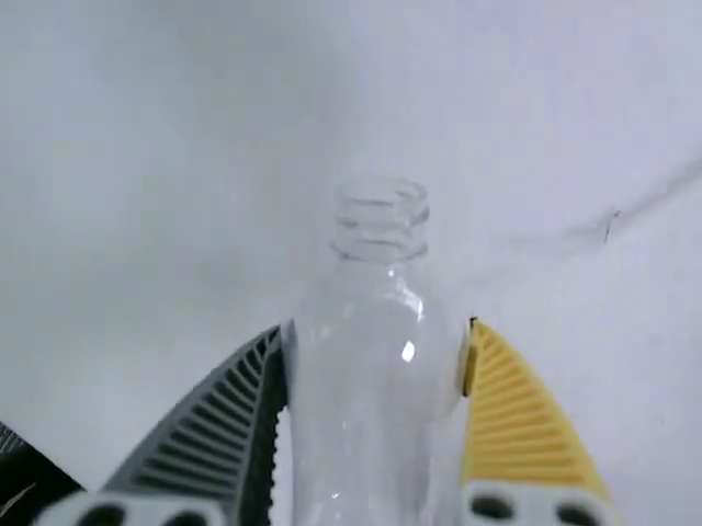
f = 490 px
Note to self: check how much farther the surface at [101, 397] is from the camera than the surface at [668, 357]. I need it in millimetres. about 34 mm
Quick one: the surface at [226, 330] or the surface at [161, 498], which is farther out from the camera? the surface at [226, 330]
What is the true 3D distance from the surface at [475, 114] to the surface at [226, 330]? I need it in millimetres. about 147 mm
